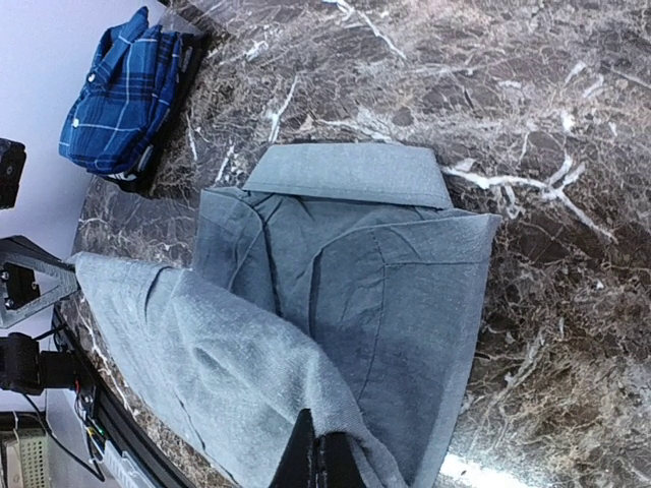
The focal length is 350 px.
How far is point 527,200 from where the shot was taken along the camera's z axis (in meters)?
0.176

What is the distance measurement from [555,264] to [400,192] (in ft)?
0.337

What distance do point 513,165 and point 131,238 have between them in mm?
429

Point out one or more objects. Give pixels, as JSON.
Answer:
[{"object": "cloth", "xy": [224, 376]}]

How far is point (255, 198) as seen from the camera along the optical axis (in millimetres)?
277

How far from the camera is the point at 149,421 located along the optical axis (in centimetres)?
33.0

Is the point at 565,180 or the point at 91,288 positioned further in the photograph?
the point at 91,288

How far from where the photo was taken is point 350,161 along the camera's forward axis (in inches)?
9.31

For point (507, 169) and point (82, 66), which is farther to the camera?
point (82, 66)

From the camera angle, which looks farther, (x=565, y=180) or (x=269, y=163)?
(x=269, y=163)

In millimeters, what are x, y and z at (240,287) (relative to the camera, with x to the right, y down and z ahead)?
(-58, 33, 263)

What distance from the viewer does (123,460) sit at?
0.344 m

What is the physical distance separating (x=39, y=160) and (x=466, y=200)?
2.279 ft

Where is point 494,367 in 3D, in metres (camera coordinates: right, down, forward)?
(0.100, 0.069, 0.169)

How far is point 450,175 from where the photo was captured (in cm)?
20.6

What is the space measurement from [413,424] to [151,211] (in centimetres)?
36.7

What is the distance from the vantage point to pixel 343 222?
0.751 ft

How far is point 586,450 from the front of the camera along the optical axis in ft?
0.417
